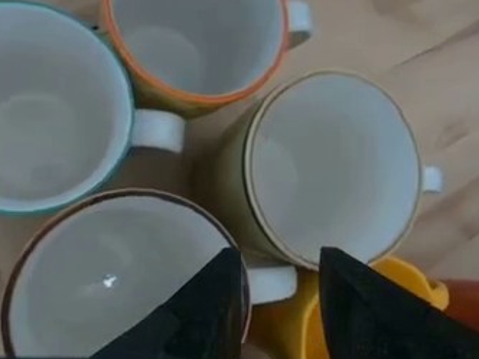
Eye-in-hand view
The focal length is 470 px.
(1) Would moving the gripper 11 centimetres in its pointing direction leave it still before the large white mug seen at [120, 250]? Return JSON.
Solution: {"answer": false}
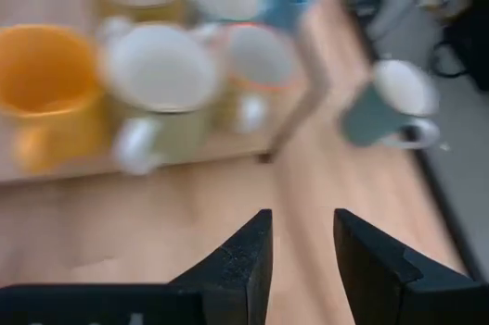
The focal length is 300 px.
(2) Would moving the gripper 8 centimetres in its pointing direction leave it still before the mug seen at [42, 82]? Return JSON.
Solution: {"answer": true}
